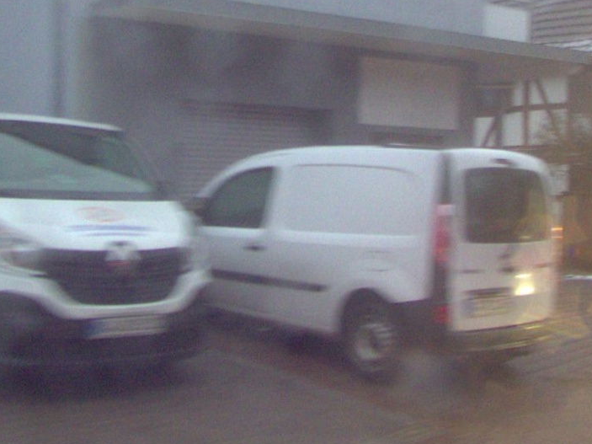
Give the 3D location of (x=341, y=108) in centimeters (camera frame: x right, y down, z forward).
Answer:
(58, -148, 1150)

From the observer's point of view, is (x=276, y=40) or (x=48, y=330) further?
(x=276, y=40)

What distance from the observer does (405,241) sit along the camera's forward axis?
633 centimetres

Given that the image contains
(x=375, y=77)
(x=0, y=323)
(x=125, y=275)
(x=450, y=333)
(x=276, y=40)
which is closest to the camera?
(x=0, y=323)

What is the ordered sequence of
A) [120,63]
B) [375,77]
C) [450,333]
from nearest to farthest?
[450,333] → [120,63] → [375,77]

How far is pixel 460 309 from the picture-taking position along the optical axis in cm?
626

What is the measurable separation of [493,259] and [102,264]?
291 centimetres

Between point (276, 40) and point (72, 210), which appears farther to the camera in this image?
point (276, 40)

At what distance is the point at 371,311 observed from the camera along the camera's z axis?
6.52m

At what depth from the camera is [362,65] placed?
11.7m

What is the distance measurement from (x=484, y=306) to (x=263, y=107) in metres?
5.59

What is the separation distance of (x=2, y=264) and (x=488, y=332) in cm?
351

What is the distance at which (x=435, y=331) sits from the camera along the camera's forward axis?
624 cm

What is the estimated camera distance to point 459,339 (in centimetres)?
628

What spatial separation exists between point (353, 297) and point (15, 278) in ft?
9.23

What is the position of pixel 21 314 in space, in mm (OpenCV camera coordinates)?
(-1724, 559, 5067)

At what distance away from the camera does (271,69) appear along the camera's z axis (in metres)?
10.8

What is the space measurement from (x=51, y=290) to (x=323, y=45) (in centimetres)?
700

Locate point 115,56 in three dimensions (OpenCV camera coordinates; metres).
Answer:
(-2.08, -1.84, 9.43)

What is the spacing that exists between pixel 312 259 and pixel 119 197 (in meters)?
1.77

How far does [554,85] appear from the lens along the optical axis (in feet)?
72.5

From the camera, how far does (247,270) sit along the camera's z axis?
24.7ft

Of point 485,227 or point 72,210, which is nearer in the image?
point 72,210
